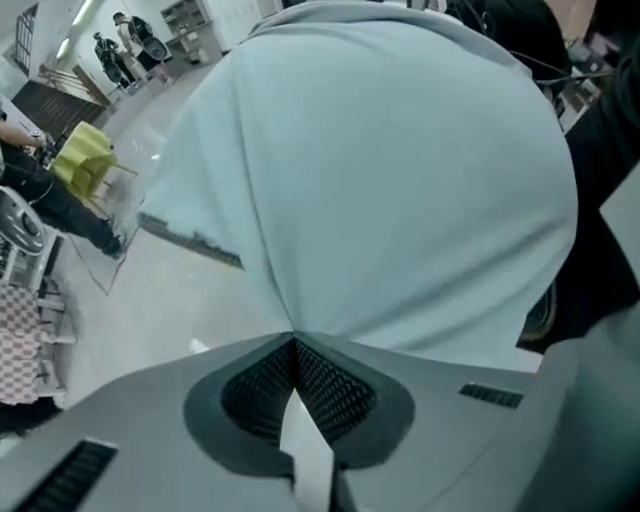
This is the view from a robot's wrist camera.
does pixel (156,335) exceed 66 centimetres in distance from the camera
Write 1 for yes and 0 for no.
1

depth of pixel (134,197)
113.4 centimetres

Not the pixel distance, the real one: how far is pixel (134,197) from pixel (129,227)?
31.7 centimetres

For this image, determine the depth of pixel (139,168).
124.5 centimetres

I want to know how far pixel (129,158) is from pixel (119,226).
101.5 centimetres

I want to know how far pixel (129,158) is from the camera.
133.6 centimetres

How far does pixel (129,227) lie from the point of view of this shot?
104.8 centimetres

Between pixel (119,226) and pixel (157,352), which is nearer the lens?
Pixel (157,352)

